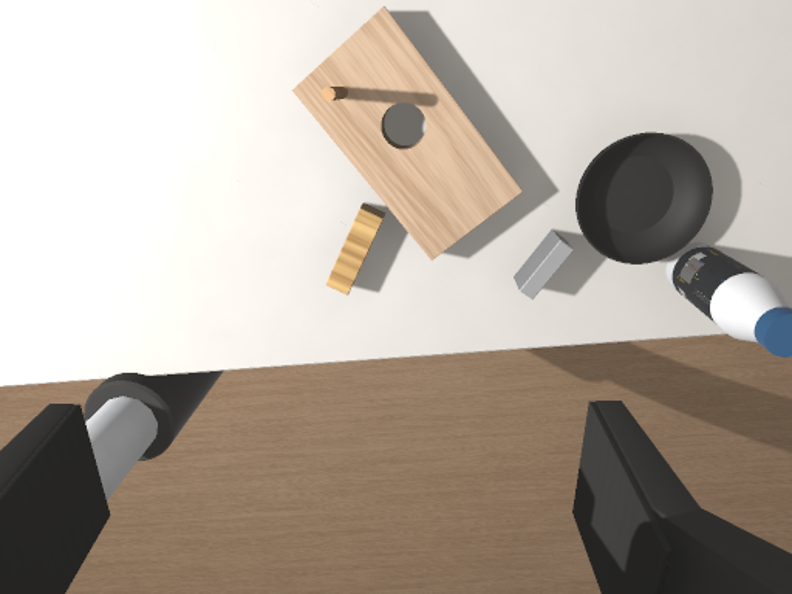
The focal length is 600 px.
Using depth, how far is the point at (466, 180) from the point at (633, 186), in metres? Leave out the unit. 0.142
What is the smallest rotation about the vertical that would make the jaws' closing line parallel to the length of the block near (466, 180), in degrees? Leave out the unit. 51
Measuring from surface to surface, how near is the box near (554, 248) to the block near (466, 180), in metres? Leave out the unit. 0.048
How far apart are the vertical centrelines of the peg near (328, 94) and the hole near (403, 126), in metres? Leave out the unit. 0.053
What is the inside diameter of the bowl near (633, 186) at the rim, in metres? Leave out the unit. 0.102
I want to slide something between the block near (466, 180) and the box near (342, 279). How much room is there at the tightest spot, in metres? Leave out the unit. 0.010
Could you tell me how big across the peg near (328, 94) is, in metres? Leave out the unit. 0.009
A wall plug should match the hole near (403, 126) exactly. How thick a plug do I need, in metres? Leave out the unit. 0.035
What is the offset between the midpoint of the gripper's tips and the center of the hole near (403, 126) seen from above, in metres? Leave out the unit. 0.027
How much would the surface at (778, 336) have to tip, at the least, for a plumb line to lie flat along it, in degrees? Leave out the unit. 90
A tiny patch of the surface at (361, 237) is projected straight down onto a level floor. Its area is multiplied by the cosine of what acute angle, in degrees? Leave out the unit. 0
